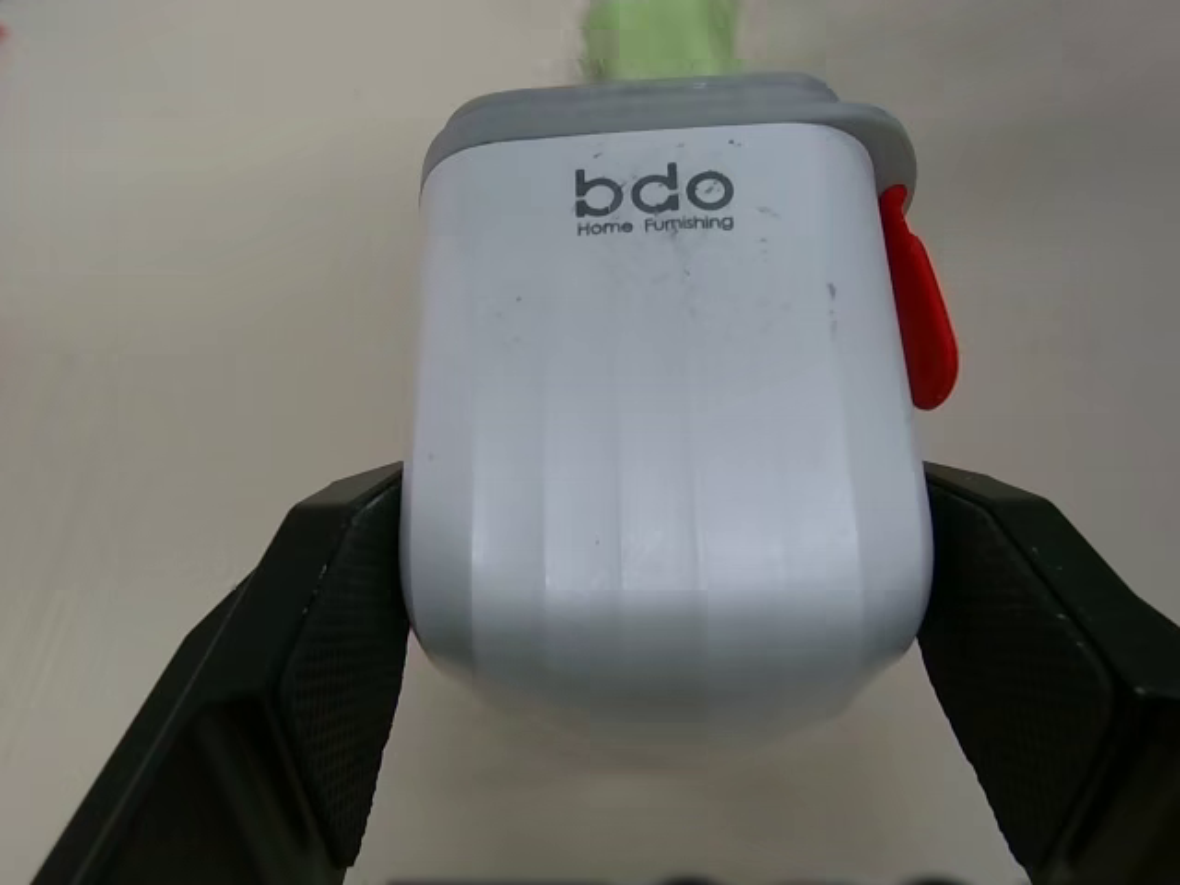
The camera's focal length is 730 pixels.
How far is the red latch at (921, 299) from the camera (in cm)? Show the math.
Physical size ≈ 3.1 cm
Endpoints: (902, 187), (940, 405)
Size in pixels = √((940 − 902)² + (405 − 187)²) = 221 px
Depth = focal length × physical size ÷ size in pixels = 730 × 3.1 ÷ 221 = 10.2 cm
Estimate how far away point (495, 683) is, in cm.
7.5
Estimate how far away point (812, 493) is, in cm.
7.5
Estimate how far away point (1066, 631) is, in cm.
6.2
